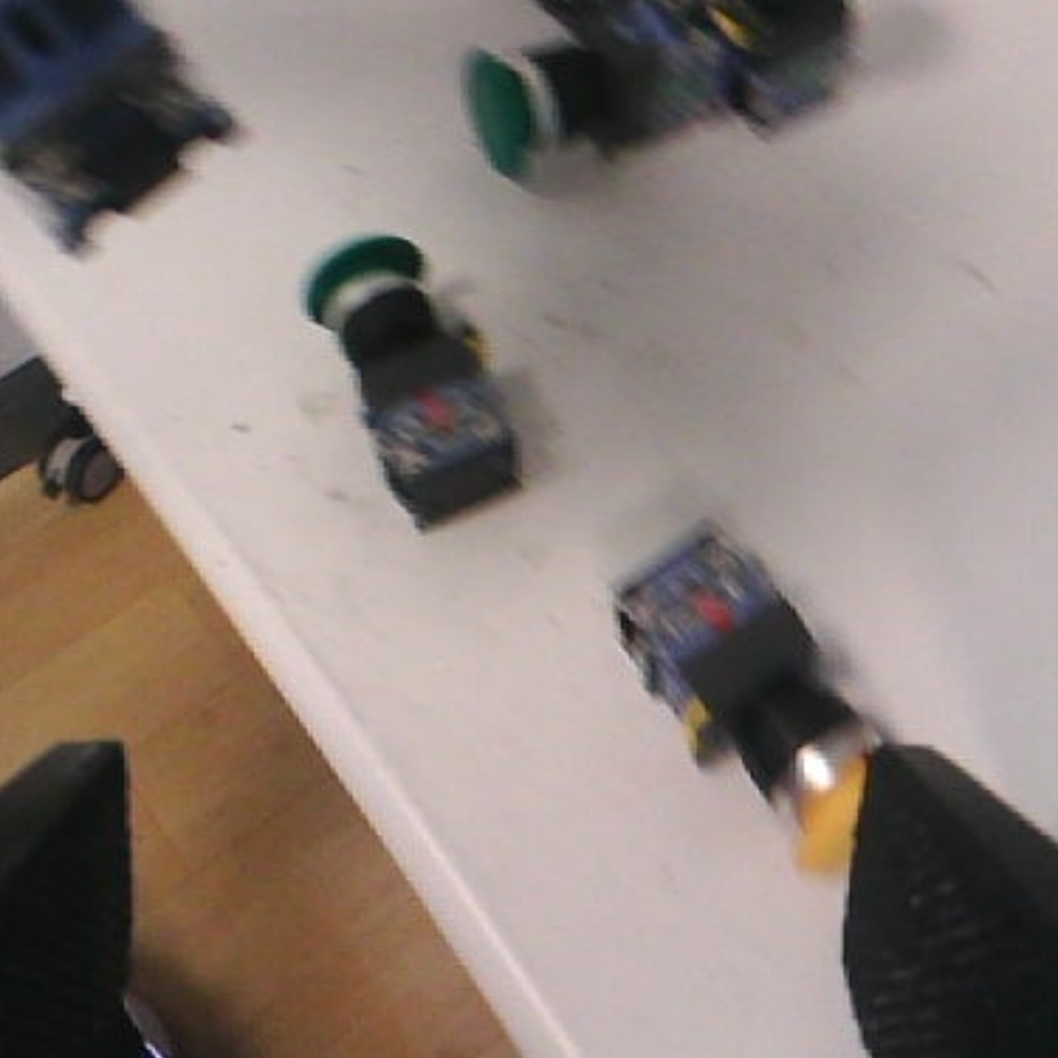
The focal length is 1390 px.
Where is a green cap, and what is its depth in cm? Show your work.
Position in the image: (365, 258)
Opposite edges: (309, 291), (416, 247)
Size in the image = sqrt((416 - 309)**2 + (291 - 247)**2) = 116 px
Physical size ~ 3.4 cm
Depth = focal length * physical size / size in the image = 1390 * 3.4 / 116 = 40.7 cm
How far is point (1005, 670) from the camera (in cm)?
36.7
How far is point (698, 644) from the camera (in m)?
0.348
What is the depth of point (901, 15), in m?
0.478
